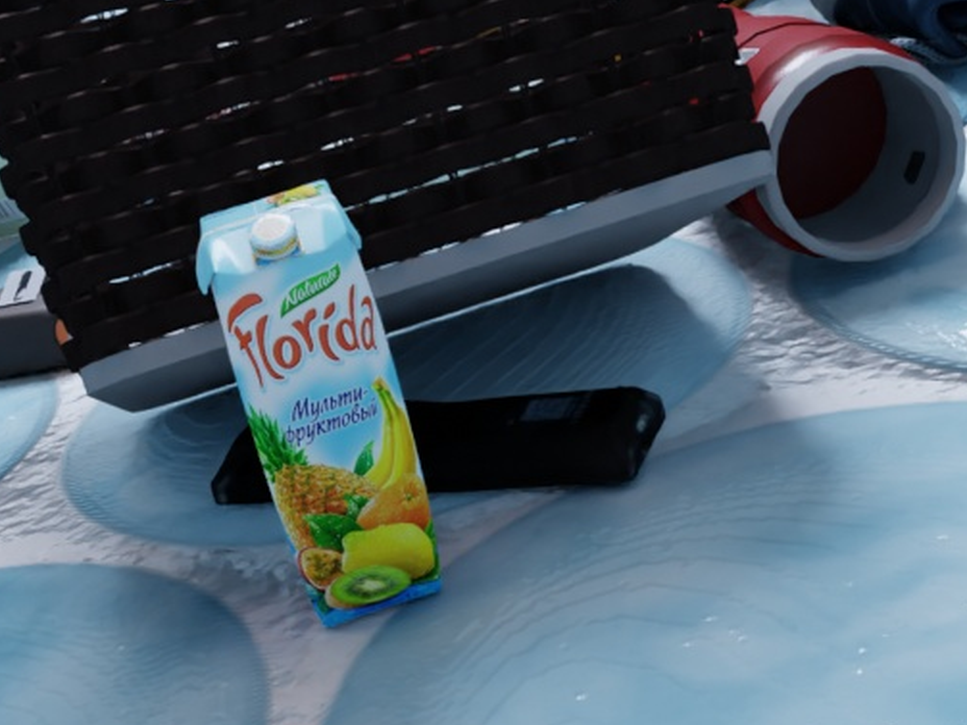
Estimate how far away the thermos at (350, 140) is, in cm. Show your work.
Opposite edges: (201, 254), (537, 150)
Physical size across the line of sight: about 16.8 cm
Size in pixels = sqrt((537 - 201)^2 + (254 - 150)^2) = 352 px
Focal length: about 1760 px
Depth = focal length * physical size / size in pixels = 1760 * 16.8 / 352 = 84.0 cm
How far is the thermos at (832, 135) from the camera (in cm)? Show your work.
Opposite edges: (844, 27), (844, 261)
Physical size across the line of sight: about 9.6 cm
Size in pixels = 261 - 27 = 234 px
Depth = focal length * physical size / size in pixels = 1760 * 9.6 / 234 = 72.2 cm
